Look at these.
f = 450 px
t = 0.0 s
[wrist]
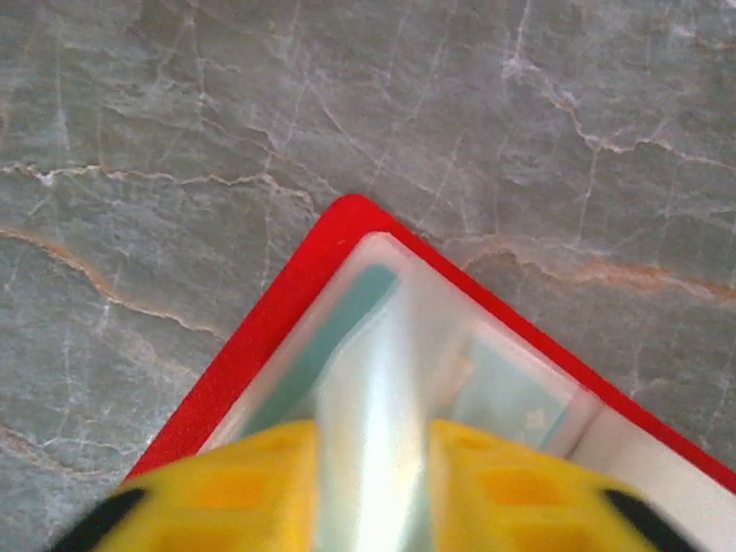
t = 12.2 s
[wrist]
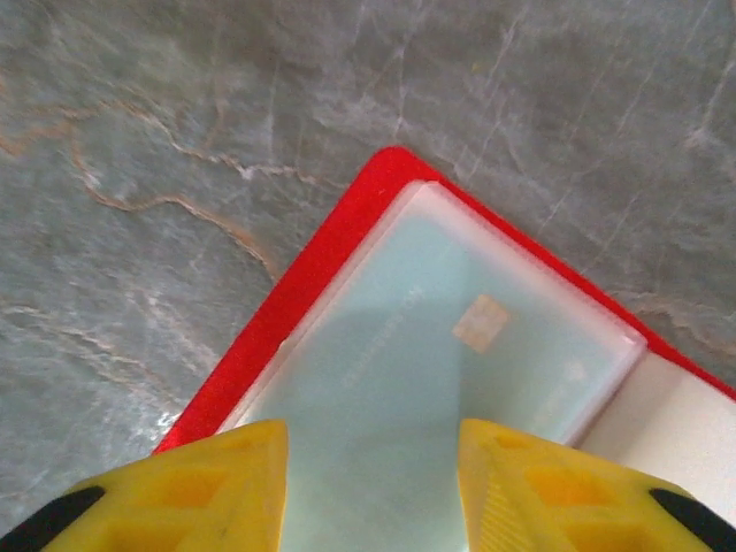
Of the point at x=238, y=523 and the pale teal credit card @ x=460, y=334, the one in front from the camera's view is the point at x=238, y=523.
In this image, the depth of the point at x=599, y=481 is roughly 2.6 inches.
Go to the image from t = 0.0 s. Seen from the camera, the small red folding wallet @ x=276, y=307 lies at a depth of 3.9 inches.
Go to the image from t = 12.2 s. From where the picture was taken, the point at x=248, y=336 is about 4.3 inches away.
